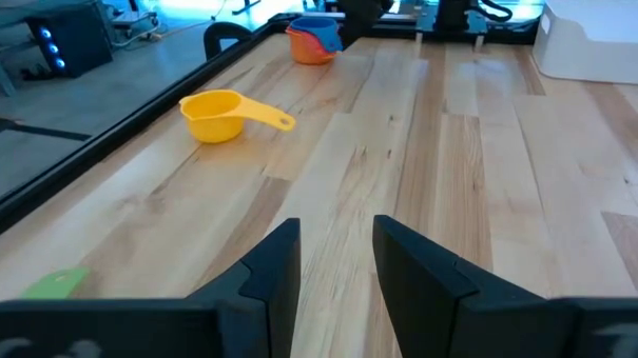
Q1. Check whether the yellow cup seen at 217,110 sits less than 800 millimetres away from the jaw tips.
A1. yes

